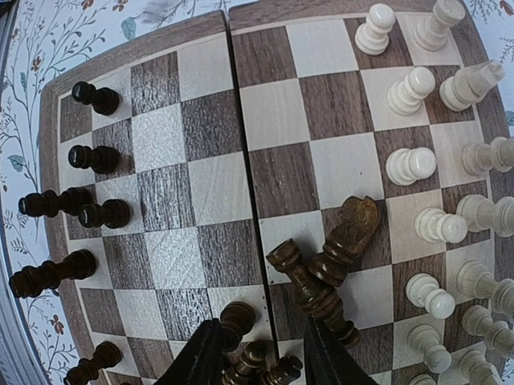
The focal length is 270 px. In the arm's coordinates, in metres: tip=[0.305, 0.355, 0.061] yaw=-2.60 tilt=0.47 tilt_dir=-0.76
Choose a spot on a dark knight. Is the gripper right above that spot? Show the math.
Dark knight: pixel (352, 229)
Spot straight below the gripper: (269, 304)
Error right in the image ≈ 0.035 m
Error up in the image ≈ 0.037 m
Image right, in the arm's axes = (cos(yaw), sin(yaw)) = (cos(-2.60), sin(-2.60)) = (-0.857, -0.516)
Image up, in the arm's axes = (-sin(yaw), cos(yaw)) = (0.516, -0.857)
Move = error right · image right + error up · image up = 0.035 · (-0.857, -0.516) + 0.037 · (0.516, -0.857) = (-0.011, -0.050) m
Goal = tip + move = (0.305, 0.355) + (-0.011, -0.050) = (0.294, 0.305) m
Length of the move = √((-0.011)² + (-0.050)²) = 0.051 m
Lined up (within 0.02 m)? 0.051 ≥ 0.02, so no
